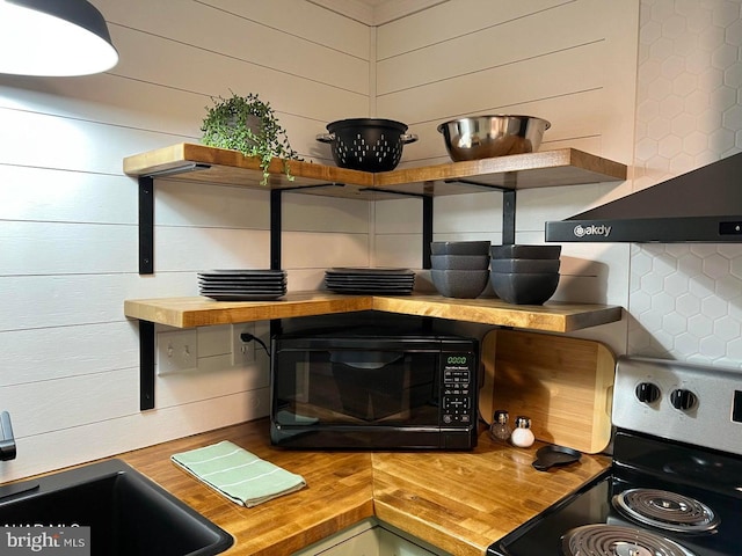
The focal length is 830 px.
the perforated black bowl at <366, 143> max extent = 0.3 m
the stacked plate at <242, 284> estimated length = 0.2 m
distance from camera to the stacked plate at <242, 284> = 2.0 m
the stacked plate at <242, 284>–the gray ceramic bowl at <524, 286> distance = 0.7 m
